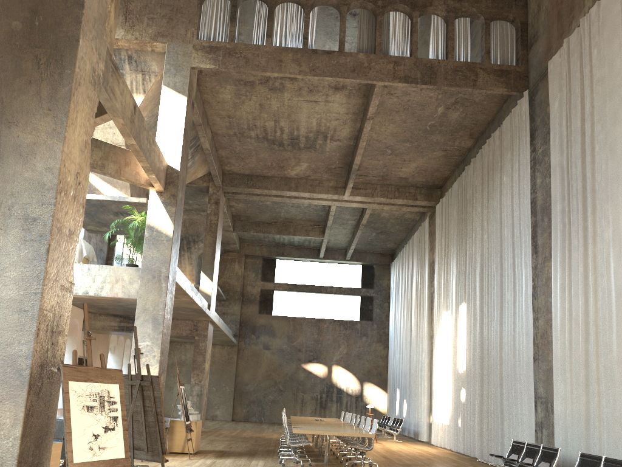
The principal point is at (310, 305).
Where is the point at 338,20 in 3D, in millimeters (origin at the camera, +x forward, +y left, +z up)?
(17528, -888, 9361)

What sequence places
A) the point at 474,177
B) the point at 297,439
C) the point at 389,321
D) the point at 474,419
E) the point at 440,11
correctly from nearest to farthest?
the point at 297,439, the point at 440,11, the point at 474,419, the point at 474,177, the point at 389,321

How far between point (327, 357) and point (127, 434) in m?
23.5

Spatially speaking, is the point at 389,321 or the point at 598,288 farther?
the point at 389,321

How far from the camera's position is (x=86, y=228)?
1656 centimetres

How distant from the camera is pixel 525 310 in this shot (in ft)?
38.3

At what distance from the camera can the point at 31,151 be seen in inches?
186

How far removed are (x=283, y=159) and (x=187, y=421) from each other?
10.3 m

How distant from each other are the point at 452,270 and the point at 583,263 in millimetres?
7863

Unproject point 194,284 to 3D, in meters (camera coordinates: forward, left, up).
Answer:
(25.90, 5.64, 1.04)

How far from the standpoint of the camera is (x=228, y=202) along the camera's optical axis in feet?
73.9

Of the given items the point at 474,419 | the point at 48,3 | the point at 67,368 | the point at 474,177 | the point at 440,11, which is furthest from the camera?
the point at 474,177

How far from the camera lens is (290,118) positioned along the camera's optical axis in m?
15.5

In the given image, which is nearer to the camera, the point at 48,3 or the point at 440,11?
the point at 48,3

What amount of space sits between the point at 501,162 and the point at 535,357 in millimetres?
5281

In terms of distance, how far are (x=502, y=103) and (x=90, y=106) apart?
39.2ft

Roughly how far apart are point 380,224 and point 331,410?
9979 millimetres

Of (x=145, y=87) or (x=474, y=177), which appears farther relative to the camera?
(x=474, y=177)

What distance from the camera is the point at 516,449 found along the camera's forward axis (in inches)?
391

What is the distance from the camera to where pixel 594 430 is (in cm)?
879

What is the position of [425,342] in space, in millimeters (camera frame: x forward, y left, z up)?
(20105, -4312, -1388)

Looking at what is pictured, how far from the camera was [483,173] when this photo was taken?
15025 millimetres

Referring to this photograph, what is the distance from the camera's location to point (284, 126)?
52.7 feet
